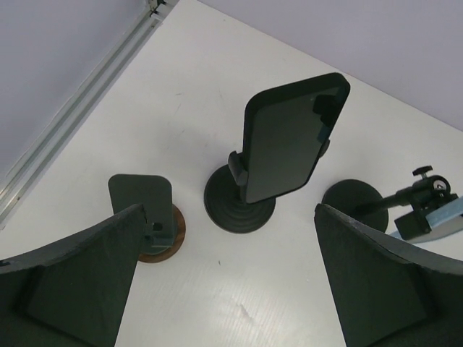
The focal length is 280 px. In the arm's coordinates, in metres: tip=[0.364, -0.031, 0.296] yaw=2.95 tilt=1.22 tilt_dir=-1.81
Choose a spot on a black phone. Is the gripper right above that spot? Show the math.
Black phone: pixel (290, 118)
Spot straight below the gripper: (207, 252)
Error right in the picture: about 0.044 m
Error up in the picture: about 0.070 m
Picture right, in the arm's axes = (cos(yaw), sin(yaw)) = (cos(2.95), sin(2.95)) = (-0.982, 0.190)
Picture up, in the arm's axes = (-sin(yaw), cos(yaw)) = (-0.190, -0.982)
Move = error right * picture right + error up * picture up = 0.044 * (-0.982, 0.190) + 0.070 * (-0.190, -0.982) = (-0.057, -0.060) m
Goal = tip + move = (0.364, -0.031) + (-0.057, -0.060) = (0.307, -0.091) m
Distance to move = sqrt((-0.057)^2 + (-0.060)^2) = 0.083 m
Lined up (within 0.02 m)? 0.083 >= 0.02, so no
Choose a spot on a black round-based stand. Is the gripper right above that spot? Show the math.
Black round-based stand: pixel (235, 216)
Spot straight below the gripper: (207, 252)
Error right in the picture: about 0.040 m
Error up in the picture: about 0.052 m
Picture right, in the arm's axes = (cos(yaw), sin(yaw)) = (cos(2.95), sin(2.95)) = (-0.982, 0.190)
Picture up, in the arm's axes = (-sin(yaw), cos(yaw)) = (-0.190, -0.982)
Move = error right * picture right + error up * picture up = 0.040 * (-0.982, 0.190) + 0.052 * (-0.190, -0.982) = (-0.049, -0.043) m
Goal = tip + move = (0.364, -0.031) + (-0.049, -0.043) = (0.315, -0.074) m
Distance to move = sqrt((-0.049)^2 + (-0.043)^2) = 0.065 m
Lined up (within 0.02 m)? 0.065 >= 0.02, so no
